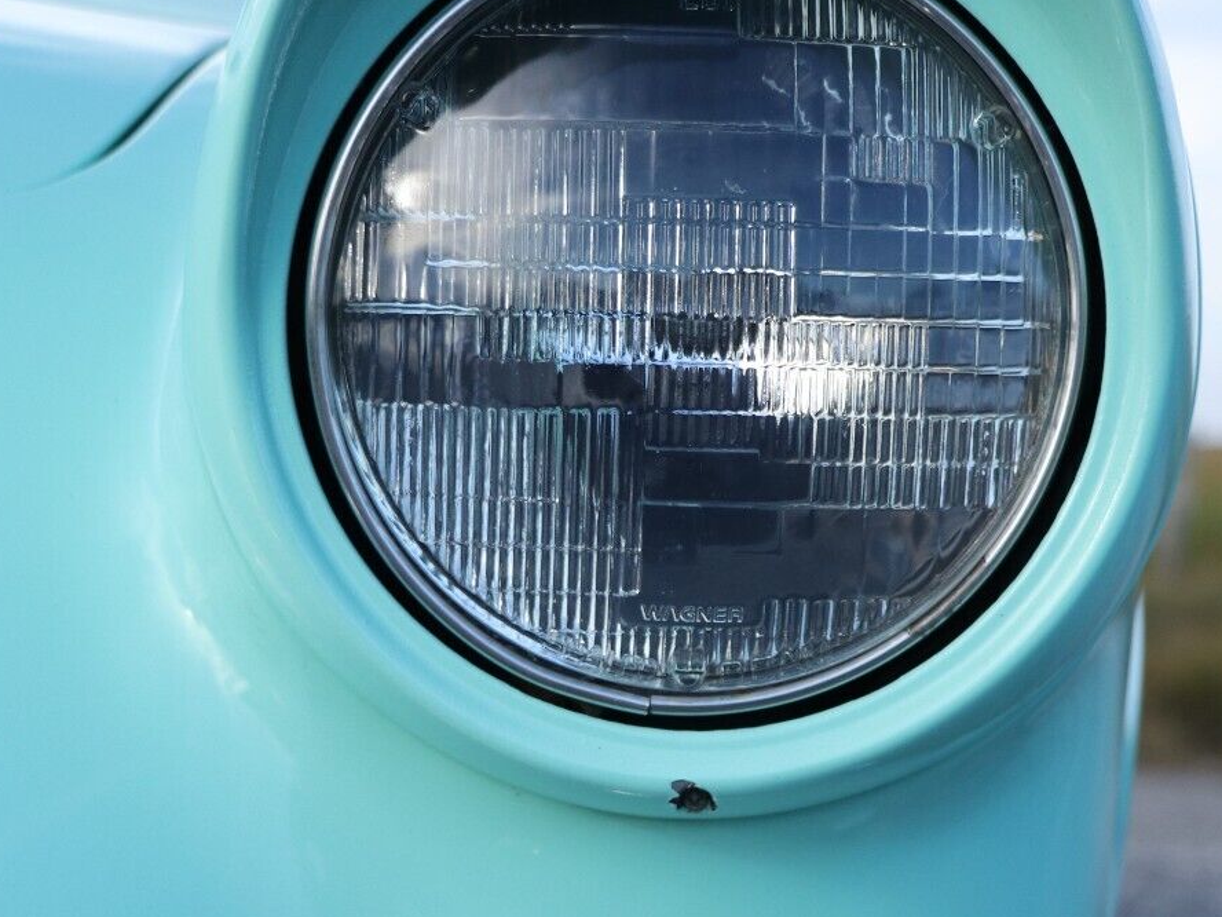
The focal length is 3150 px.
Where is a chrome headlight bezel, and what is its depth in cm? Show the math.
Location: (373, 494)
Endpoints: (419, 25), (928, 653)
Apparent size = sqrt((928 - 419)^2 + (653 - 25)^2) = 808 px
Real size ≈ 18.0 cm
Distance from the camera = focal length * real size / apparent size = 3150 * 18.0 / 808 = 70.2 cm
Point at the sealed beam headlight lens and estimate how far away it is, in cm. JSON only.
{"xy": [697, 318], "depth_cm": 70.8}
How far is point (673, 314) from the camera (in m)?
0.707
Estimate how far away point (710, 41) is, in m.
0.709
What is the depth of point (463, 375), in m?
0.706
